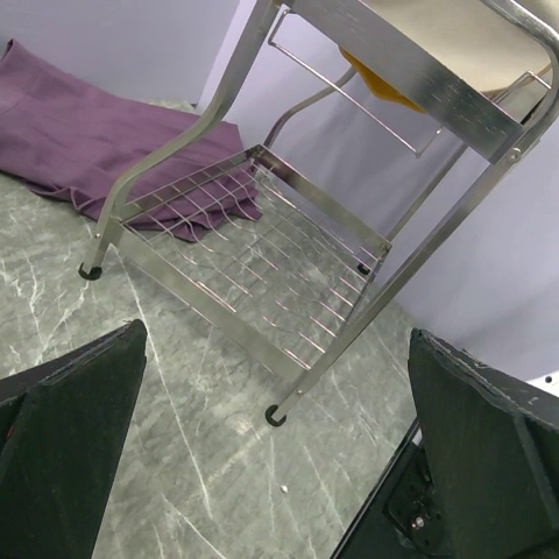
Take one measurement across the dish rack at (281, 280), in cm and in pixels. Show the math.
Actual size ≈ 20.2 cm
Opposite edges: (223, 78), (438, 247)
Size in pixels = √((438 - 223)² + (247 - 78)²) = 273 px
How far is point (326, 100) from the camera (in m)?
0.775
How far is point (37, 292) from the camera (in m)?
0.455
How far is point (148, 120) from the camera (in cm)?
71.5
